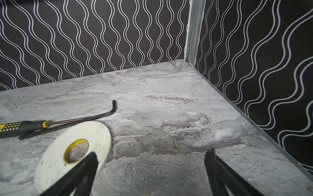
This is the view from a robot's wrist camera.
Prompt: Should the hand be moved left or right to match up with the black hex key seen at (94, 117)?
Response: Hmm, left.

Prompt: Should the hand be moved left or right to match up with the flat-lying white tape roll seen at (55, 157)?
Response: Hmm, left.

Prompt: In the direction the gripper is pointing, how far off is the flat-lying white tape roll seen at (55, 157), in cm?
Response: Around 6.3 centimetres to go.

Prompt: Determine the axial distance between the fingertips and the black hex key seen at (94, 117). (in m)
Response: Around 0.145 metres forward.

